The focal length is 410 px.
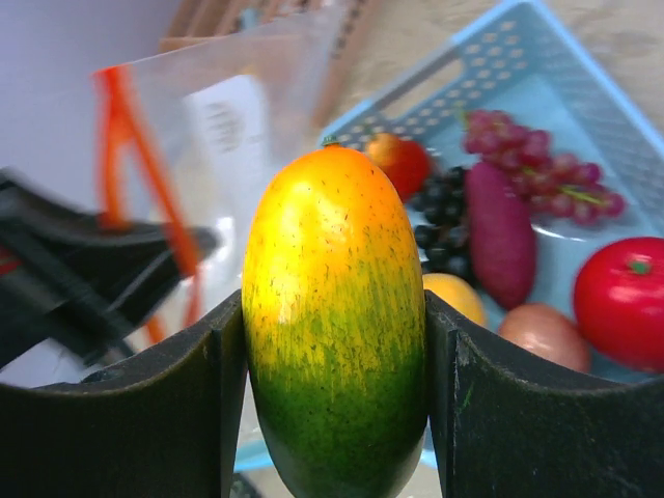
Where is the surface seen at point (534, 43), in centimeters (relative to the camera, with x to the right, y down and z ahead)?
(16.1, -17.4, 33.2)

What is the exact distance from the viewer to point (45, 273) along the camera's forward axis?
191 millimetres

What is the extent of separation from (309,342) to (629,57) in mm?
384

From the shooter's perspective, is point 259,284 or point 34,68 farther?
point 34,68

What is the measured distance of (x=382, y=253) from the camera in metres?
0.110

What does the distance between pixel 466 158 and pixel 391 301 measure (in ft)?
1.007

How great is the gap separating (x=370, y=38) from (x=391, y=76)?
76 mm

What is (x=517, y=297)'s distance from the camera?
11.65 inches

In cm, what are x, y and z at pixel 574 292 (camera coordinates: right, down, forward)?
(15.2, 2.4, 26.0)

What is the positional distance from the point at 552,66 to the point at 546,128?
1.93 inches

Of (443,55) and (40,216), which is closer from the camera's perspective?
(40,216)

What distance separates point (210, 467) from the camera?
0.097m

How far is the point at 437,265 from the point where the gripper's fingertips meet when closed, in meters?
0.201

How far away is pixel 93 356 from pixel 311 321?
0.173 meters

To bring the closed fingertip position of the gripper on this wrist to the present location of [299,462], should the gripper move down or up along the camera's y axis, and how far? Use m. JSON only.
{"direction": "down", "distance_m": 0.041}

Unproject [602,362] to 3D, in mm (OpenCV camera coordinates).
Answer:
(182, 75, 278)

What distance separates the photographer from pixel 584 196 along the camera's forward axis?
296 millimetres

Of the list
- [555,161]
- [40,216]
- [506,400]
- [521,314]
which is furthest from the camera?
[555,161]

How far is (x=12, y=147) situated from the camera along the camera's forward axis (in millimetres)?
558

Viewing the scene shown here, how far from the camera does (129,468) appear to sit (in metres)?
0.065

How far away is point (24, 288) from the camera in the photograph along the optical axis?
18.4 cm

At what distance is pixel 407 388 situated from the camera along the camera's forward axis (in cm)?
11.0

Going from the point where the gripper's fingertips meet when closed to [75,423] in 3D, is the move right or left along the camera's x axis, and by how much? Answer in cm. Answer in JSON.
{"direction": "left", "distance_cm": 3.2}

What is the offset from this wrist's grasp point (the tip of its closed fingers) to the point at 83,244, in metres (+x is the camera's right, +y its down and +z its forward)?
(-0.129, -0.021, 0.055)

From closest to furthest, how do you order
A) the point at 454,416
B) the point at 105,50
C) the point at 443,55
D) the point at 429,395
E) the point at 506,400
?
the point at 506,400 < the point at 454,416 < the point at 429,395 < the point at 443,55 < the point at 105,50

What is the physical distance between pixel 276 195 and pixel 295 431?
65mm

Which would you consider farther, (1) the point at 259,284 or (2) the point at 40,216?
(2) the point at 40,216
